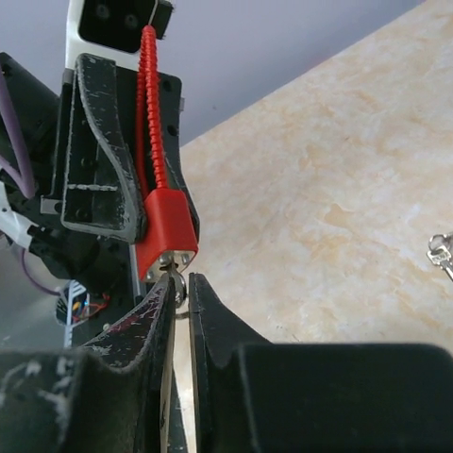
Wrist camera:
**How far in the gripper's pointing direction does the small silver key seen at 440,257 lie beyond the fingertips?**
Moving straight along its axis, the tool tip reaches the level of the small silver key seen at 440,257 after 0.122 m.

